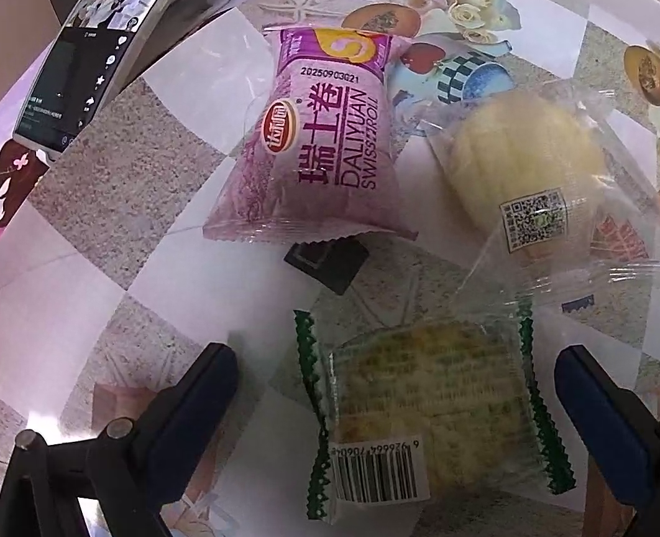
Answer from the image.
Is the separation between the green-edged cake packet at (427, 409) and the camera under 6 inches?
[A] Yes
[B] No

A

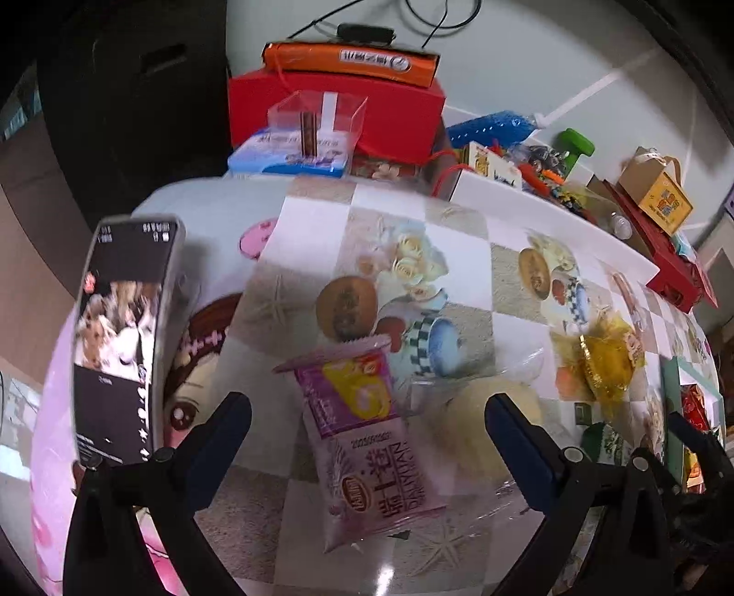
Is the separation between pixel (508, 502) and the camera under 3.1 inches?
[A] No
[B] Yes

A

